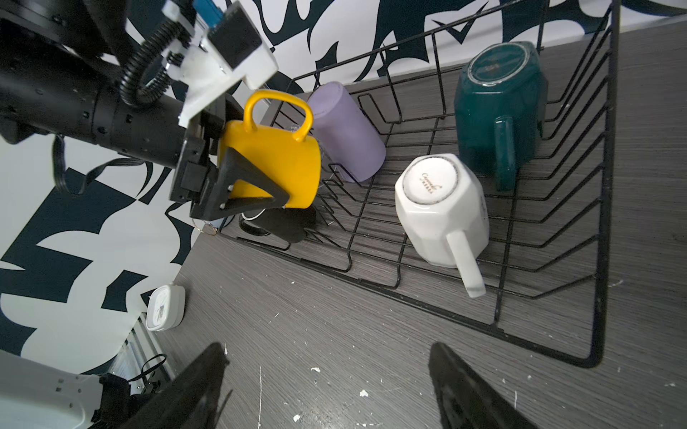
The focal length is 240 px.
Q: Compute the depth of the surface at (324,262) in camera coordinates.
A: 16.0 in
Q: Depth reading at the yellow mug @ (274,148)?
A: 9.3 in
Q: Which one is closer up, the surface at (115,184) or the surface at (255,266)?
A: the surface at (255,266)
